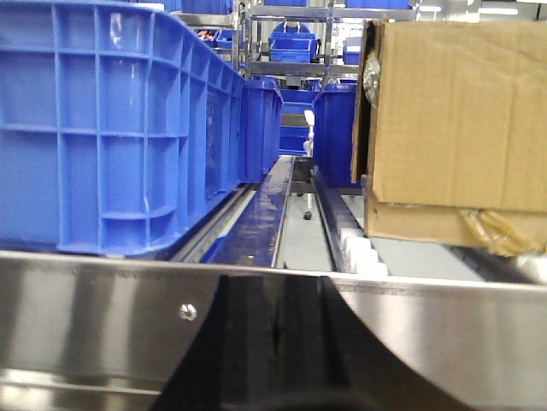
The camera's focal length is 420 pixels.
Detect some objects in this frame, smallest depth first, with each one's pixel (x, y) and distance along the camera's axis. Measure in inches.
1. blue plastic bin: [120, 128], 11.1 in
2. cardboard box: [453, 148], 14.4 in
3. blue plastic bin: [335, 107], 27.5 in
4. blue plastic bin: [261, 115], 27.7 in

